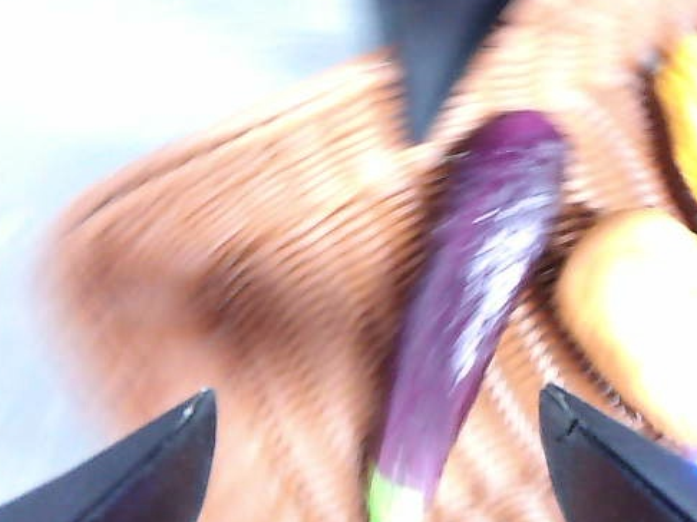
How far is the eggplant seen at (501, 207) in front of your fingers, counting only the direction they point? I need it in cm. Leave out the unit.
9.8
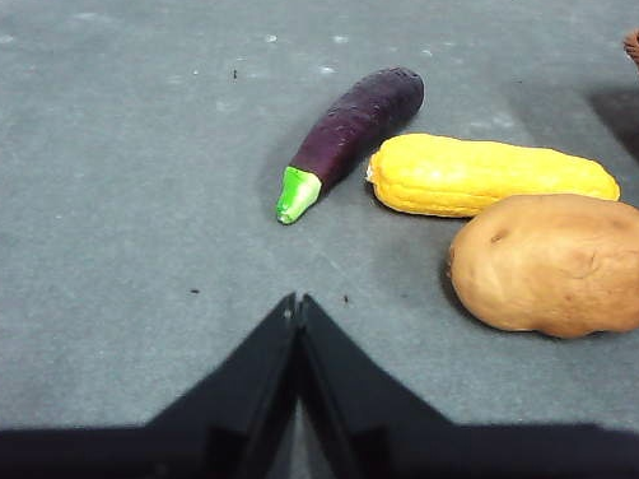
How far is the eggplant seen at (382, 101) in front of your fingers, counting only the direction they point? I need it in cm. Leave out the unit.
25.1
